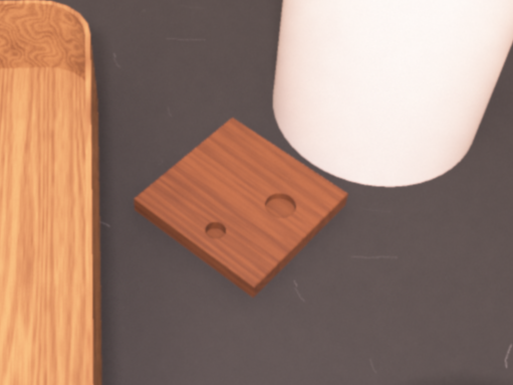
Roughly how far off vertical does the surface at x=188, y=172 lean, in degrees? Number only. 90
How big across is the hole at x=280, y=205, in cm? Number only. 1.3
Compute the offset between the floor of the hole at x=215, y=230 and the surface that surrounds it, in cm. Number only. 0.4
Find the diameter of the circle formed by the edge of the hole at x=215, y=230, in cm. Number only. 0.8
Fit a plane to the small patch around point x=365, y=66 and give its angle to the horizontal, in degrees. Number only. 90
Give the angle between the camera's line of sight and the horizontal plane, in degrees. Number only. 51
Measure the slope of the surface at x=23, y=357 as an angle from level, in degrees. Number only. 0
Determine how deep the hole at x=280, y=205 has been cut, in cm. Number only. 0.4
